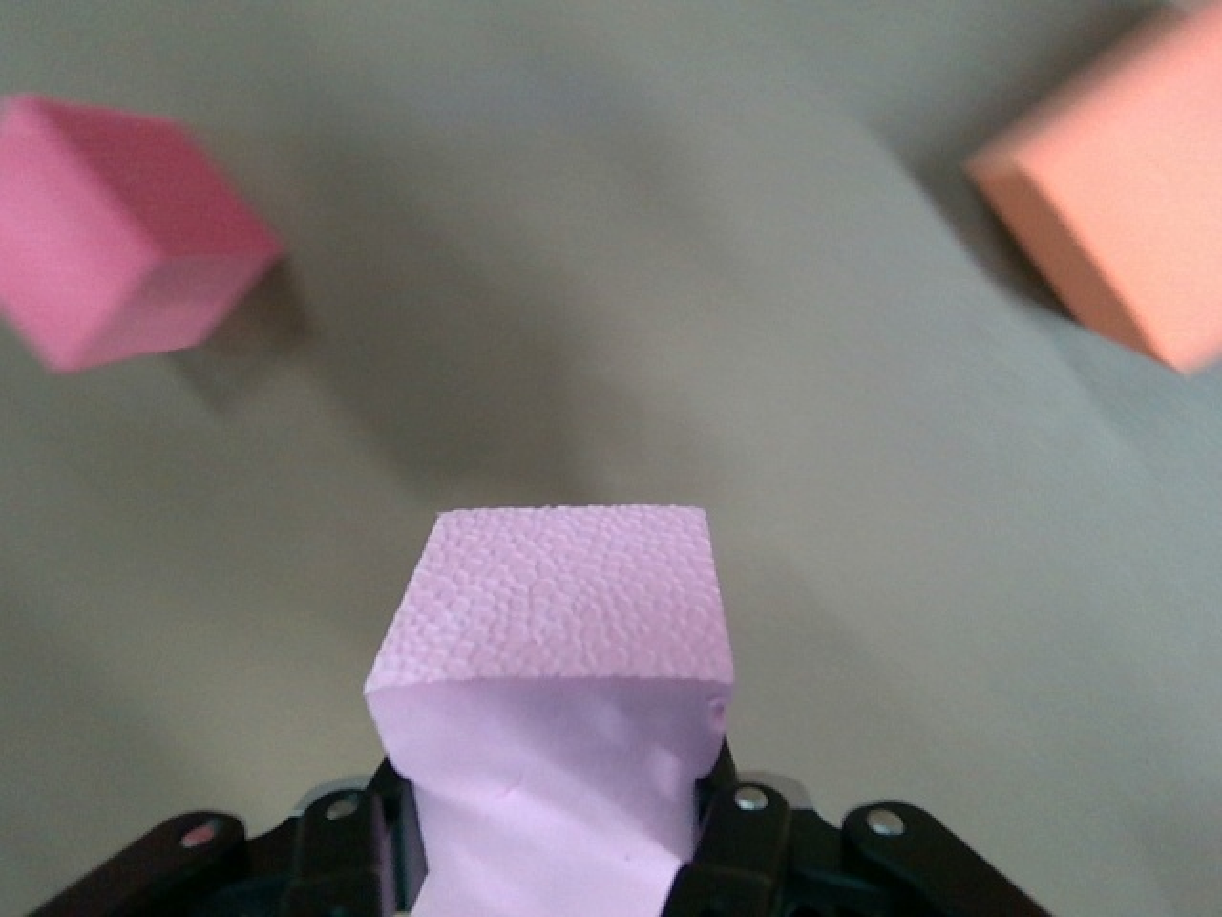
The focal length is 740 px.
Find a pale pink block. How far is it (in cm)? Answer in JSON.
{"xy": [548, 682], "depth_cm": 11.5}
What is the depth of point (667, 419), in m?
0.26
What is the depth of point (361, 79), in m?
0.24
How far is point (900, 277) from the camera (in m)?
0.23
